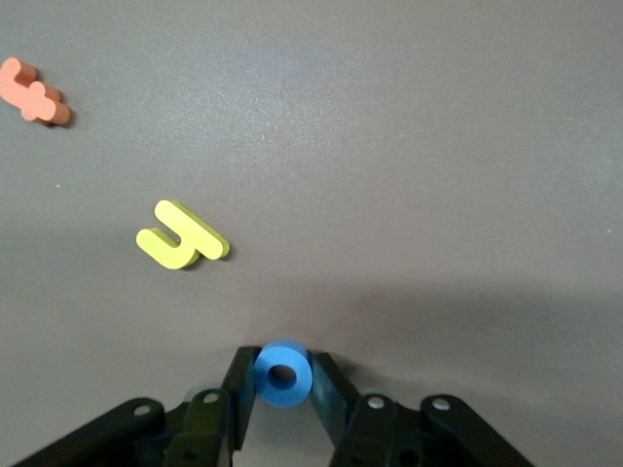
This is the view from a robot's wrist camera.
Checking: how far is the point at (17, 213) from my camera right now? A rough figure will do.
17 cm

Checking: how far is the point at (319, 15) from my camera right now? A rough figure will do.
15 cm

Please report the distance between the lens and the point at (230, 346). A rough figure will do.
16 cm

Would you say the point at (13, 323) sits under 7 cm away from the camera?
No

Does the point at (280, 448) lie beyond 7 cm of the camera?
Yes

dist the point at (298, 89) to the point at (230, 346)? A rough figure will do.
11 cm

